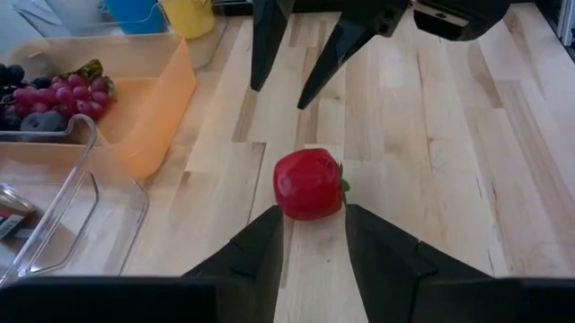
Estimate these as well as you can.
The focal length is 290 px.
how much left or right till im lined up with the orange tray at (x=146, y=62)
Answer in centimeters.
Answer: 21.2 to the left
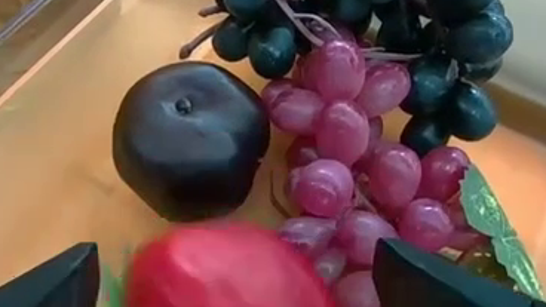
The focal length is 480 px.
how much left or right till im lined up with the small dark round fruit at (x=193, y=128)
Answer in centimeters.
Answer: 1.3 to the left
